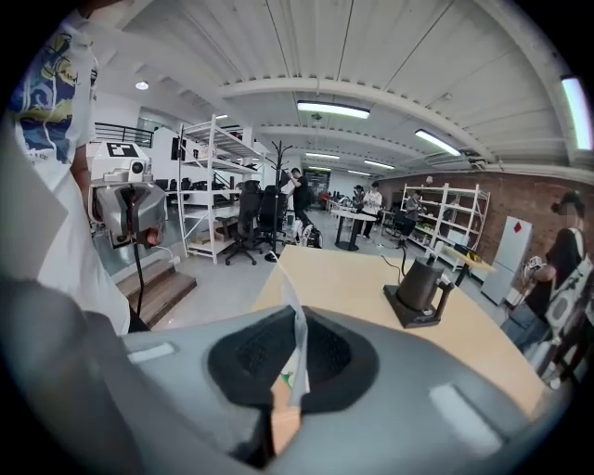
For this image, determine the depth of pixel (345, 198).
4.47 metres
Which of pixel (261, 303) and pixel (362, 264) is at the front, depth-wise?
Pixel (261, 303)
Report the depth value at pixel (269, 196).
1.99 metres
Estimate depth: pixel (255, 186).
1.71 metres
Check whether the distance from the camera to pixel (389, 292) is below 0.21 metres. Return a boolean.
False
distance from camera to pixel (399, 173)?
4.60 metres
